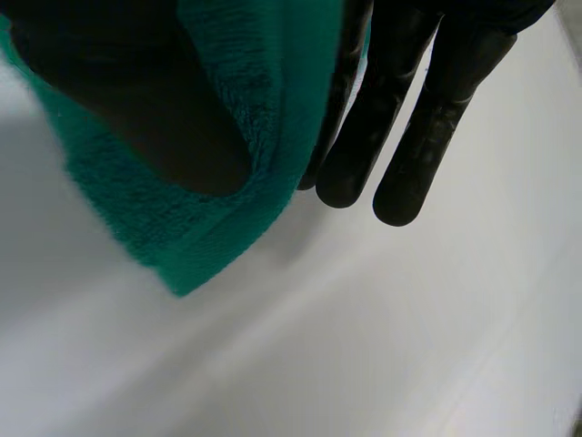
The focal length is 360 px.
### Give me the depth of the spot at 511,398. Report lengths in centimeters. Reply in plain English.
Judging by eye, the spot at 511,398 is 27.3 centimeters from the camera.

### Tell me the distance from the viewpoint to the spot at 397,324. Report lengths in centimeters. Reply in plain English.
Looking through the camera, the spot at 397,324 is about 21.1 centimeters away.

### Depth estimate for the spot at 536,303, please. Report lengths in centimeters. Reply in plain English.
The camera sees the spot at 536,303 at a depth of 31.8 centimeters.

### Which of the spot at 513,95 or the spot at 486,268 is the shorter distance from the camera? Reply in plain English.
In the depth comparison of the spot at 513,95 and the spot at 486,268, the closer one is the spot at 486,268.

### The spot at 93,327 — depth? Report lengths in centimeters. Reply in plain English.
Looking through the camera, the spot at 93,327 is about 12.3 centimeters away.

